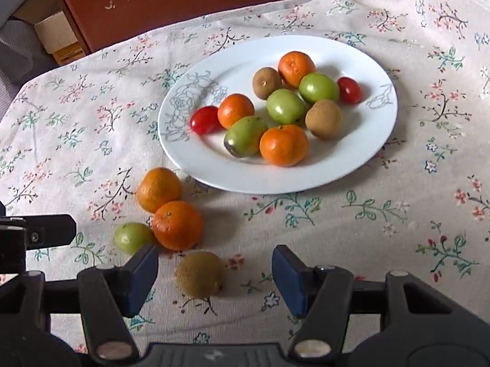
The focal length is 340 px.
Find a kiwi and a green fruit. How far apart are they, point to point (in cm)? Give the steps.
Kiwi: pixel (200, 273), depth ≈ 18.2 cm
Green fruit: pixel (132, 237), depth ≈ 21.3 cm
Offset in the image plane ≈ 4.8 cm
Depth offset = 21.3 − 18.2 = 3.1 cm
Total distance = √(offset in the image plane² + depth offset²) = √(4.8² + 3.1²) = 5.7 cm
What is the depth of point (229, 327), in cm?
17.8
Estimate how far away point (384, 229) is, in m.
0.190
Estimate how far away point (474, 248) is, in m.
0.160
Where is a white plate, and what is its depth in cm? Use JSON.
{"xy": [376, 135], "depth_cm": 22.3}
